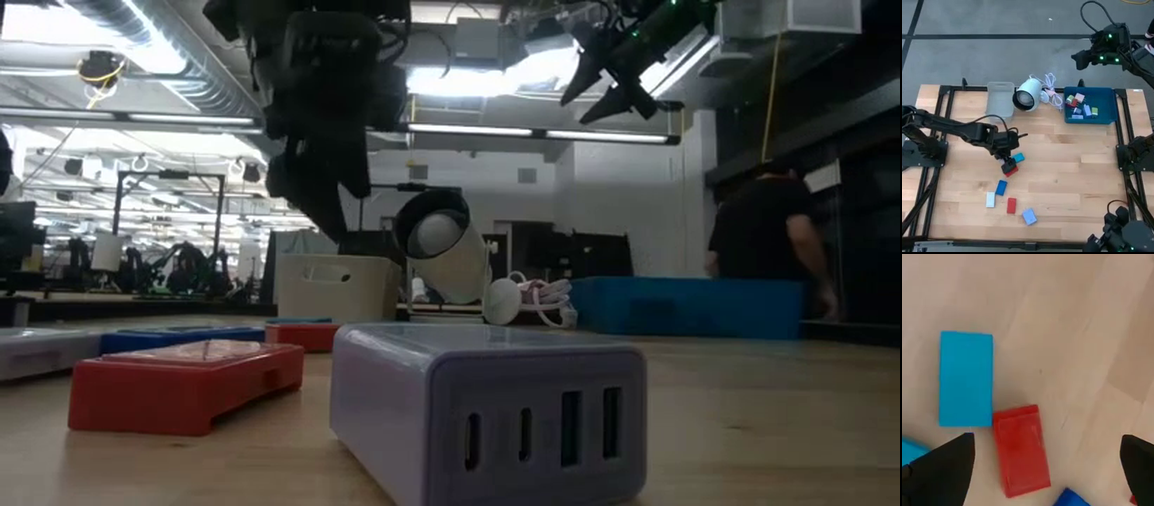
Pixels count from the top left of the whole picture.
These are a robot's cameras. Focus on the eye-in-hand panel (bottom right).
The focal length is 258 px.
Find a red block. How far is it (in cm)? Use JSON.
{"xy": [1020, 451], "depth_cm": 18.6}
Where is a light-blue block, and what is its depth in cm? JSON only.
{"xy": [965, 378], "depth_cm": 17.2}
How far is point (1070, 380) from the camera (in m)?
0.22
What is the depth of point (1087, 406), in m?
0.22
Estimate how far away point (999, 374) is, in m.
0.20
